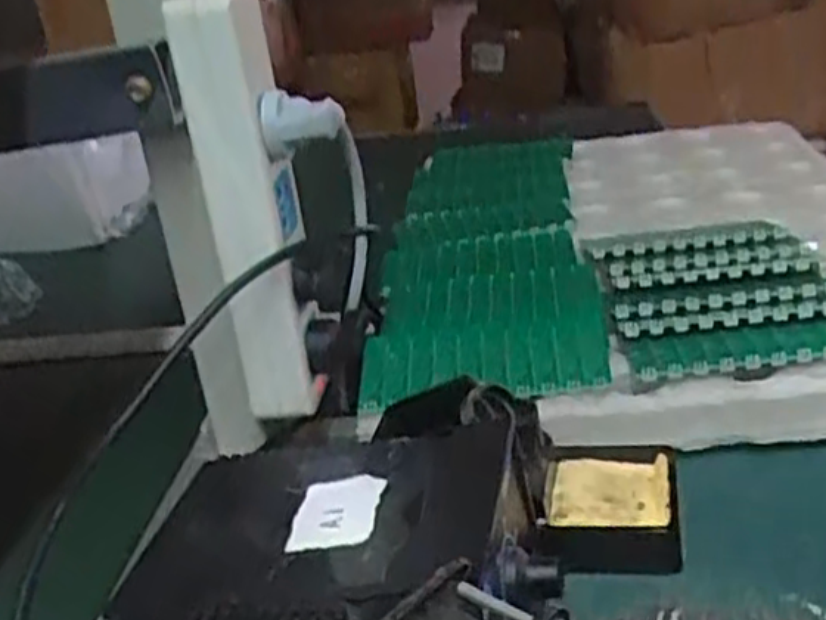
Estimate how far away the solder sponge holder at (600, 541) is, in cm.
47.1
